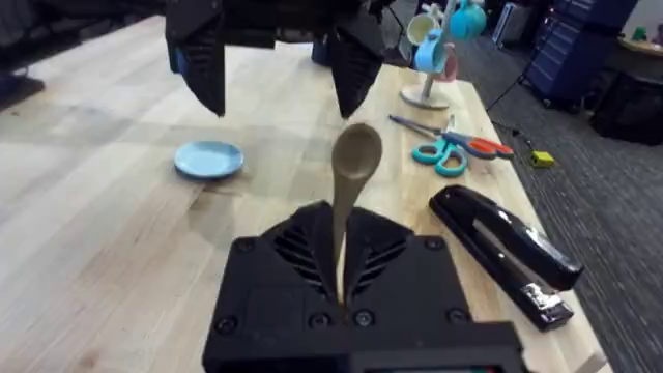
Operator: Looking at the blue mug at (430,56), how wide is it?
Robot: around 0.047 meters
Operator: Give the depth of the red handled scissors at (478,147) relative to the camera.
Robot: around 0.562 meters
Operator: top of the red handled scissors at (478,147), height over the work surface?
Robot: around 0.033 meters
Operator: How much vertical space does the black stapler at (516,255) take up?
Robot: around 0.061 meters
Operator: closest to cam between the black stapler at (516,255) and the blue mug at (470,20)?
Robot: the black stapler
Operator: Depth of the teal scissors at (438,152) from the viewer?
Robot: around 0.561 meters
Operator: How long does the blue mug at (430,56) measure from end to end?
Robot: around 0.073 meters
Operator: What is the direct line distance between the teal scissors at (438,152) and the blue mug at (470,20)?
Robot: around 0.261 meters
